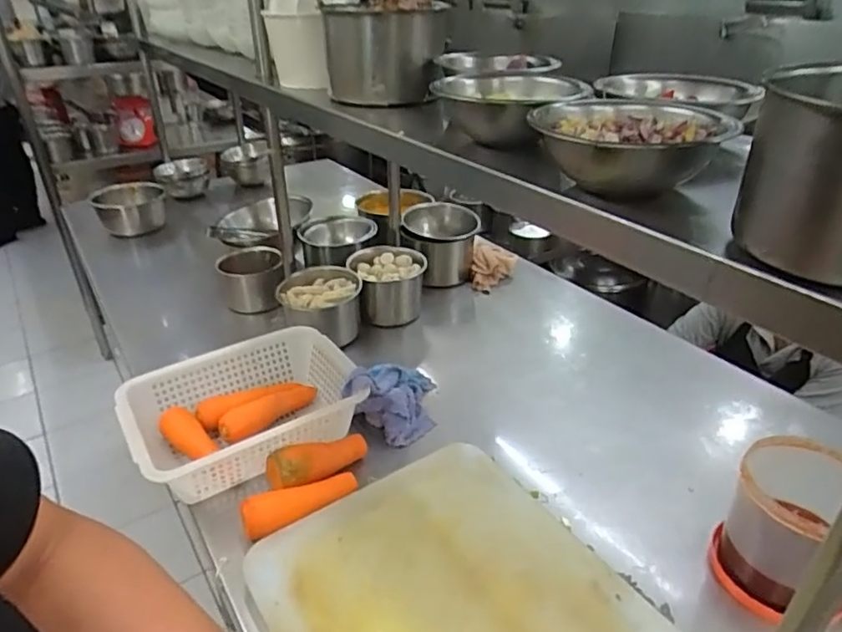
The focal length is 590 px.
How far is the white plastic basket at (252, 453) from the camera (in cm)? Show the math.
Opposite edges: (130, 455), (354, 365)
True size ~ 35.0 cm
Apparent size = sqrt((354 - 130)**2 + (455 - 365)**2) = 241 px
Depth = focal length * true size / apparent size = 590 * 35.0 / 241 = 85.7 cm
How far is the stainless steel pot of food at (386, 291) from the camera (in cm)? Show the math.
Opposite edges: (385, 245), (385, 328)
True size ~ 16.6 cm
Apparent size = 328 - 245 = 83 px
Depth = focal length * true size / apparent size = 590 * 16.6 / 83 = 118.0 cm
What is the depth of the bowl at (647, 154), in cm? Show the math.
Opposite edges: (527, 120), (741, 133)
True size ~ 17.3 cm
Apparent size = sqrt((741 - 527)**2 + (133 - 120)**2) = 214 px
Depth = focal length * true size / apparent size = 590 * 17.3 / 214 = 47.7 cm
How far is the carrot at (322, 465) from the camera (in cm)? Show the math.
Opposite edges: (265, 470), (367, 450)
True size ~ 14.0 cm
Apparent size = sqrt((367 - 265)**2 + (470 - 450)**2) = 104 px
Depth = focal length * true size / apparent size = 590 * 14.0 / 104 = 79.4 cm
